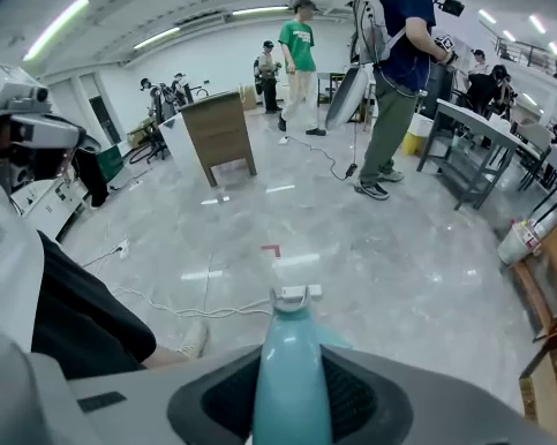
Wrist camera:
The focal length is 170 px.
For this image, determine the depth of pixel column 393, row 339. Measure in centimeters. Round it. about 56 centimeters
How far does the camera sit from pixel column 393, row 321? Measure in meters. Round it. about 0.62 meters
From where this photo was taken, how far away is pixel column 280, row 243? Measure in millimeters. about 1049 millimeters
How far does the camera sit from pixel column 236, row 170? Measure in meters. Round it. about 1.85 meters
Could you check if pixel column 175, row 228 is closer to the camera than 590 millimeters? no
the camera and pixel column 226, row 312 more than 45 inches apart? no
